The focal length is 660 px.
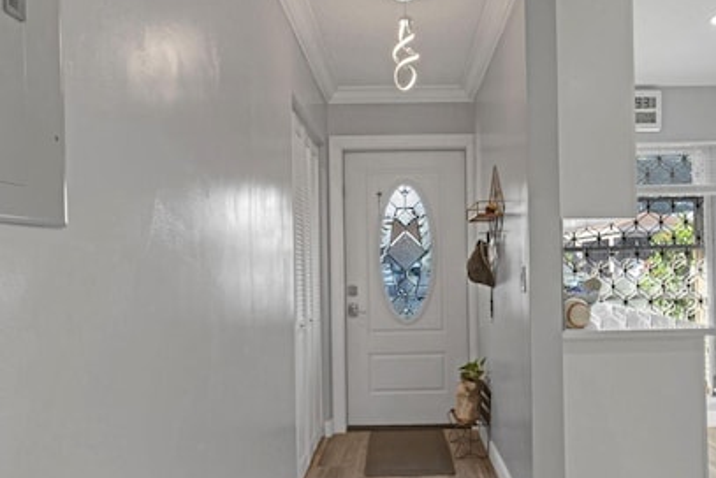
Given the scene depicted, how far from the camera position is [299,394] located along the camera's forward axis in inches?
147

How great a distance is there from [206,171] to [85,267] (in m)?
0.77

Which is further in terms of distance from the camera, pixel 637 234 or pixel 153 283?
pixel 637 234

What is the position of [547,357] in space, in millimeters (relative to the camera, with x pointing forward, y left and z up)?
(2703, -794, -496)

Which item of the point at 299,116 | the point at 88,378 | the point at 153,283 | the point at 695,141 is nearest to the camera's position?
the point at 88,378

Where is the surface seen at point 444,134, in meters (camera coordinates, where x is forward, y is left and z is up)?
(4.79, -0.63, 0.76)

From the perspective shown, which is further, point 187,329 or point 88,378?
point 187,329

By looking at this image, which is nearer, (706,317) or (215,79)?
(215,79)

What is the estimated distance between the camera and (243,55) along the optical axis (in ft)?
7.56

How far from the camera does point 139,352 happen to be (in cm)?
135

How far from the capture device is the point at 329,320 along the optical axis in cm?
471

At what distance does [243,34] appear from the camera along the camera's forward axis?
231cm

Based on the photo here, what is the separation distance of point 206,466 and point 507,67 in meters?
2.38

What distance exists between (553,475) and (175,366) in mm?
1810

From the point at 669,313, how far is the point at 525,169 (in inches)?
106

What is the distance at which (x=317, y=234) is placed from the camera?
456 centimetres

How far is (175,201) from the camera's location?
1579mm

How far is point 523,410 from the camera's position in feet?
9.51

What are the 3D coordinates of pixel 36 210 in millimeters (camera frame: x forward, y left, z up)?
(937, 442, 39)

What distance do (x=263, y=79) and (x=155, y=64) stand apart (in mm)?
1196

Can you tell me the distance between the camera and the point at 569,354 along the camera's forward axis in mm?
2752

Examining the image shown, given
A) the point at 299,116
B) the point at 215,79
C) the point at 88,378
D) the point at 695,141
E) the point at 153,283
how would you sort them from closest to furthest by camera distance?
the point at 88,378, the point at 153,283, the point at 215,79, the point at 299,116, the point at 695,141

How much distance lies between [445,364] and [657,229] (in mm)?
1862
